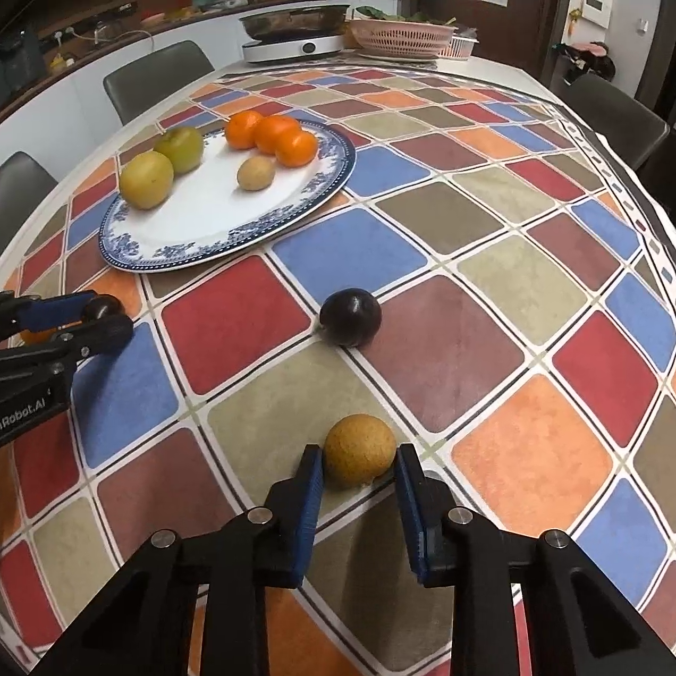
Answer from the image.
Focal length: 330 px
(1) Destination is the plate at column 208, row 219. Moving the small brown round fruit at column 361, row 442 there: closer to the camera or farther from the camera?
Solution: farther
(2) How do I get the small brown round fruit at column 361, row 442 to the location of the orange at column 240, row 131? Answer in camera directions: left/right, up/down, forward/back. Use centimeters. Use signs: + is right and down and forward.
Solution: (-10.6, -23.5, 11.2)
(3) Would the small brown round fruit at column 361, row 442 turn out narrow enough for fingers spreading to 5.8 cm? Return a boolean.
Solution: true
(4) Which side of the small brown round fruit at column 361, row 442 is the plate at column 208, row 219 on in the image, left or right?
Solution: left
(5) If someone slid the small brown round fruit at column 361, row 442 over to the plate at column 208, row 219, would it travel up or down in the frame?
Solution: up
